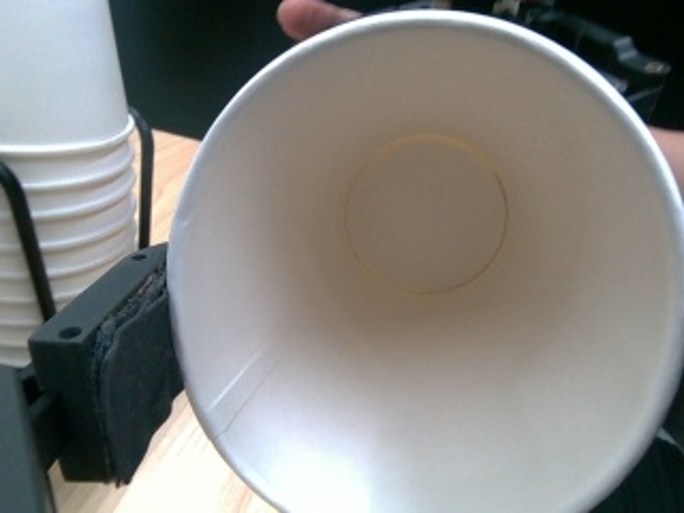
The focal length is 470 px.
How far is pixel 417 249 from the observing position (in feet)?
0.434

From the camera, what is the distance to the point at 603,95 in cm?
6.7

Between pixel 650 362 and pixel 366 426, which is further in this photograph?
pixel 366 426

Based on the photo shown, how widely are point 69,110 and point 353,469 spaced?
0.176 m

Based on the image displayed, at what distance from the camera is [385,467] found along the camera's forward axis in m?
0.093

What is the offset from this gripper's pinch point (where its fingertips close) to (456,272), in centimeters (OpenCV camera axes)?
(2.3, -0.3, 1.9)

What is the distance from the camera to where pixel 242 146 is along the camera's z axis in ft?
0.263

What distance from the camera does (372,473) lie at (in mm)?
92

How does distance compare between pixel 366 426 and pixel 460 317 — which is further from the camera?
pixel 460 317

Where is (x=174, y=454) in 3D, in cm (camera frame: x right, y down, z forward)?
(-8.0, 9.4, 22.0)

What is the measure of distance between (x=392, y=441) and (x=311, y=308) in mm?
36

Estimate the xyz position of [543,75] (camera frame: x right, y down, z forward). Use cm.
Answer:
(3.1, -2.8, 7.2)

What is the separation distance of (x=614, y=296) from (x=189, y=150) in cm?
53.5

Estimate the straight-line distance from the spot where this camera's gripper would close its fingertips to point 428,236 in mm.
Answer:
26

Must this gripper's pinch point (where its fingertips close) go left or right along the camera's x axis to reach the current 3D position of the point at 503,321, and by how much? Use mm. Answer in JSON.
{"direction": "right", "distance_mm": 28}

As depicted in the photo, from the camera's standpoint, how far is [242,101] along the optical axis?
2.91 inches

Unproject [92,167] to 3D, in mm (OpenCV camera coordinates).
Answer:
(-107, -38, 199)

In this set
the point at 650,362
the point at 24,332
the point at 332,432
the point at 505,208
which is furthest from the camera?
the point at 24,332

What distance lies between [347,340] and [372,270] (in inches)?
1.10

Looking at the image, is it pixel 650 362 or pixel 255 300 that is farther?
pixel 255 300

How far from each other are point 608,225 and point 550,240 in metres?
0.019

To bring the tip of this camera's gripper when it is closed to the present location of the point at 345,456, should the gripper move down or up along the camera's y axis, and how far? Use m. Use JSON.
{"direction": "down", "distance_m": 0.033}

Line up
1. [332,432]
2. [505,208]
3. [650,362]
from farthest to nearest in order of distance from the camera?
[505,208]
[332,432]
[650,362]

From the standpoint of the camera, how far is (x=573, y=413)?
83 millimetres

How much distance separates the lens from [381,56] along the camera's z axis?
76mm

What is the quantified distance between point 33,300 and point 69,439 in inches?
6.80

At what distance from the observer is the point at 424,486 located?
90 mm
